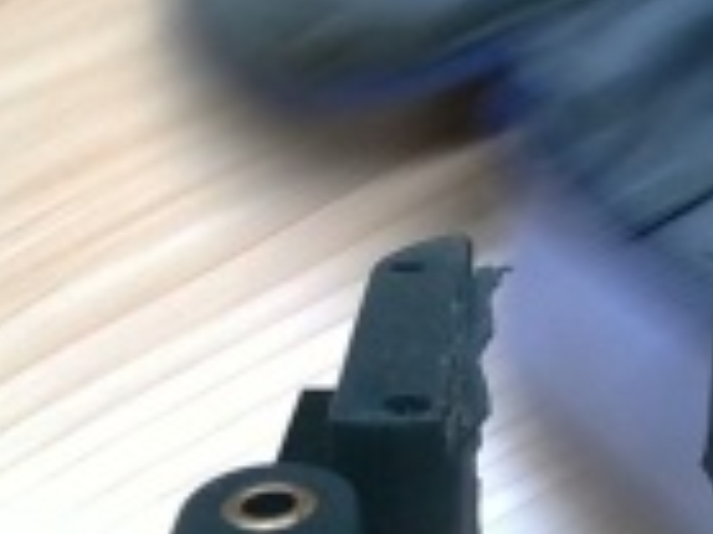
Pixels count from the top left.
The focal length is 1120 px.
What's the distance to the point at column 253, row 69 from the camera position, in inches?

Looks like 8.3 inches.

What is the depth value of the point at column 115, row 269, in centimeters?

About 20.2 centimeters.

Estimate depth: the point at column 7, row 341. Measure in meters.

0.194 meters, roughly.

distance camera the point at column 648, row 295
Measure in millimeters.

The depth is 176 millimeters.

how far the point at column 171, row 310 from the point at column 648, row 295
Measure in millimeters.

~80 millimeters

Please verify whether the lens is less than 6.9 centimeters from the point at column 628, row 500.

no

